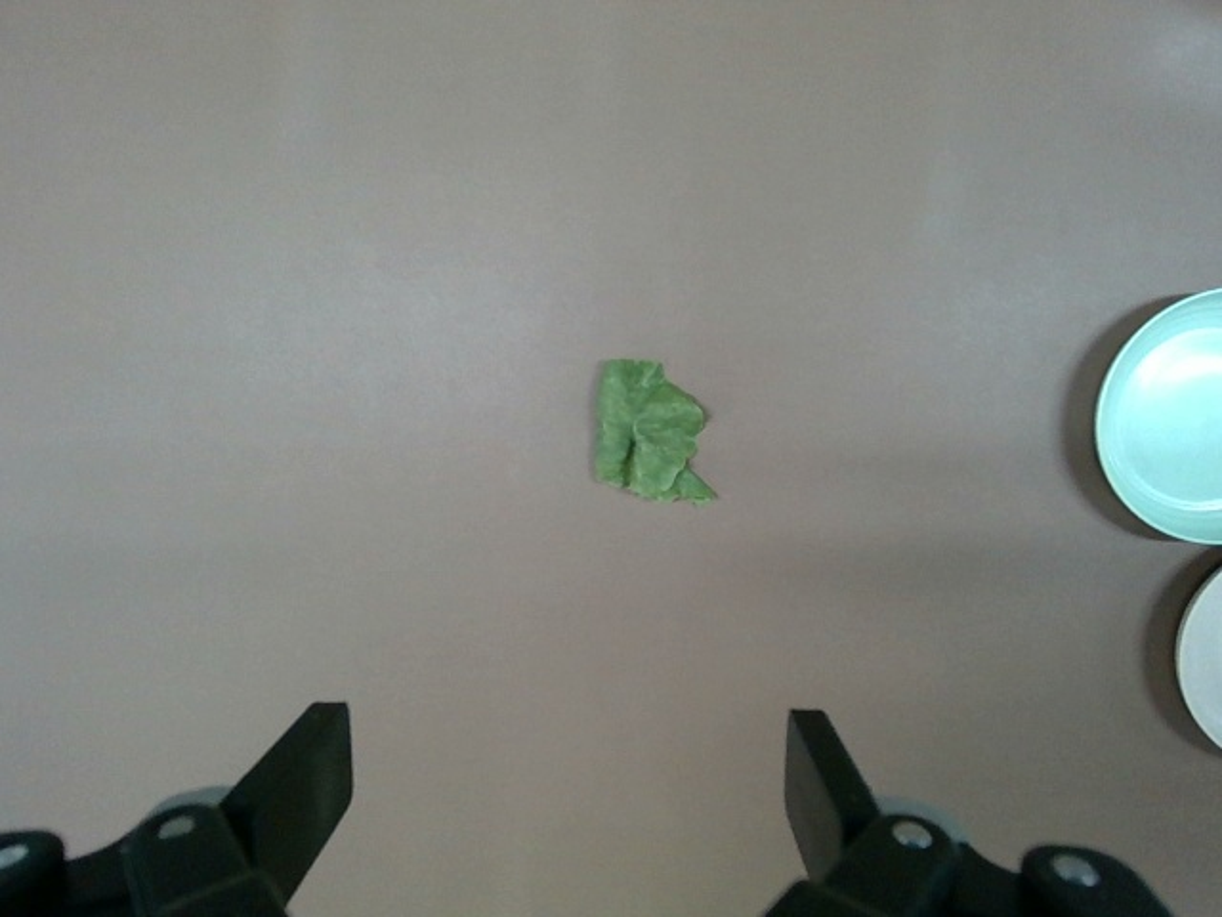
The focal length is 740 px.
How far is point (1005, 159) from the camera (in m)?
0.577
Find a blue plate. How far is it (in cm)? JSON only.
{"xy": [1159, 396], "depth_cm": 57.9}
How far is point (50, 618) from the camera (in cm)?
65.5
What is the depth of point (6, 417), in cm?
63.8
